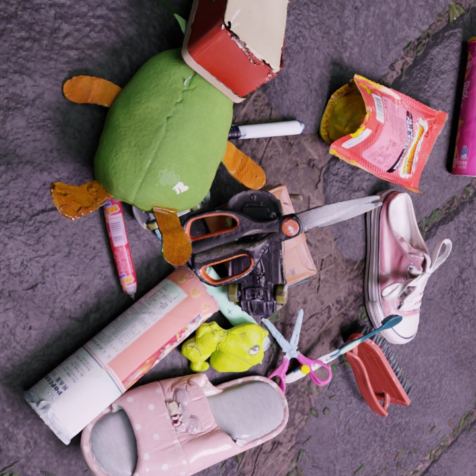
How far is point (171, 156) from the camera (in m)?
0.579
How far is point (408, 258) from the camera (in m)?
0.841
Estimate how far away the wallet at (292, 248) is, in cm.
75.3
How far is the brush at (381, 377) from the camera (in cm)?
89.9
